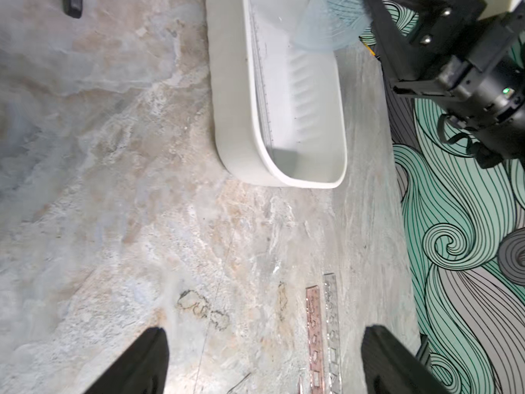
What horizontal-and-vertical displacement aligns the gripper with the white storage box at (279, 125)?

1.8 cm right; 0.9 cm up

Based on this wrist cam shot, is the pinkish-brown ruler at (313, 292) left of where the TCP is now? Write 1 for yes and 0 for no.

0

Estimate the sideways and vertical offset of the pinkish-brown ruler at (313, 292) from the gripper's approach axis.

6.3 cm right; 17.4 cm down

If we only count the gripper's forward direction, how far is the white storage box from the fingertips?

26.7 cm

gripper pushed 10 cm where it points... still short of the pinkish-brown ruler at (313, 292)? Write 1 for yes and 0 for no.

1

